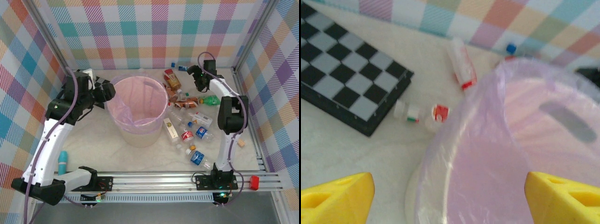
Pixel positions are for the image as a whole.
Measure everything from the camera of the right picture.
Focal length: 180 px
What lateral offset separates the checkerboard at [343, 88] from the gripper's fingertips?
Left: 21.5 centimetres.
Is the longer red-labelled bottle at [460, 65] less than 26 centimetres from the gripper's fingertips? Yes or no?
No.
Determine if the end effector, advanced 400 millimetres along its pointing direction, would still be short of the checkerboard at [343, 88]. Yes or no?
No.
